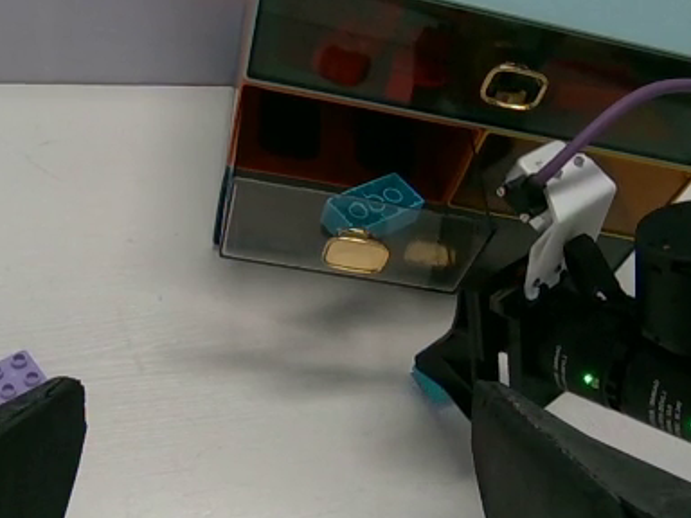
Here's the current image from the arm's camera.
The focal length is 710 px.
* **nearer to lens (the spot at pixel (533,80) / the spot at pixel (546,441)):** The spot at pixel (546,441).
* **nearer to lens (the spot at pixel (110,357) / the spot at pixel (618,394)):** The spot at pixel (618,394).
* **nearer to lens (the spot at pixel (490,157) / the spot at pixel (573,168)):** The spot at pixel (573,168).
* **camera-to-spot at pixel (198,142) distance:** 25.3 inches.
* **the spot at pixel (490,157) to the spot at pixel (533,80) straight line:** 2.6 inches.
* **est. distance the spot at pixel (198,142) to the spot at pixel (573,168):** 14.1 inches.
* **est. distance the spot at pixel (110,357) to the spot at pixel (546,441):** 16.2 inches.
